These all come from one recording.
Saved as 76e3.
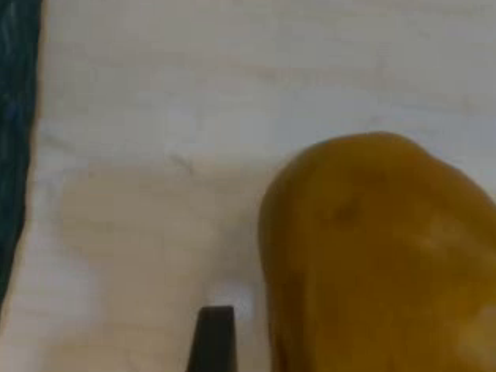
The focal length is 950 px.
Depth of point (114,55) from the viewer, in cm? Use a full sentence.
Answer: The range from the camera to point (114,55) is 25.1 centimeters.
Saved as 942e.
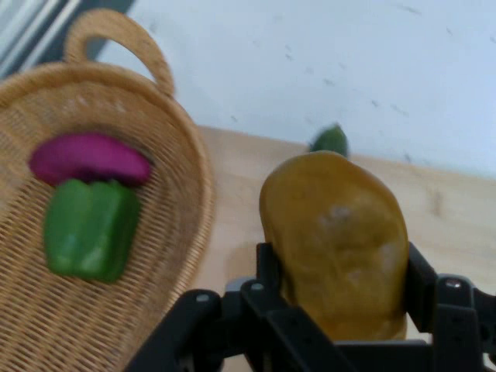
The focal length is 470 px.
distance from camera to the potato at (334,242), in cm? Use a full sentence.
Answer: The potato at (334,242) appears at a camera distance of 15.9 centimeters.
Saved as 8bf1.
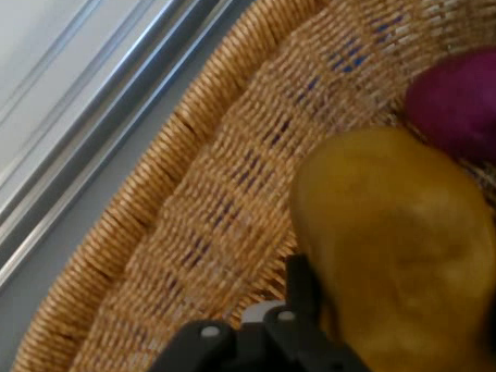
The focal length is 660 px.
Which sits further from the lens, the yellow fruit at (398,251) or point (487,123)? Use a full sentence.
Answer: Out of point (487,123) and the yellow fruit at (398,251), the one further from the camera is point (487,123).
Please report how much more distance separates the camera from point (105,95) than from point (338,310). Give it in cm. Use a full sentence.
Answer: The difference in camera distance, point (105,95) minus point (338,310), is 19.1 centimeters.
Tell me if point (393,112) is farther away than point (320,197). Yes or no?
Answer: Yes.
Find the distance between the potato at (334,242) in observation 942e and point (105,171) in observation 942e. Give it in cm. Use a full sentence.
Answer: Measured in 3D, the distance from the potato at (334,242) in observation 942e to point (105,171) in observation 942e is 30.7 centimeters.
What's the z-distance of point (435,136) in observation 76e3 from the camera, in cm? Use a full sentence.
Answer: Point (435,136) in observation 76e3 appears at a camera distance of 24.7 centimeters.
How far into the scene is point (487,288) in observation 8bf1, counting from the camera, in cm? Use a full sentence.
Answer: Point (487,288) in observation 8bf1 has a depth from the camera of 15.7 centimeters.
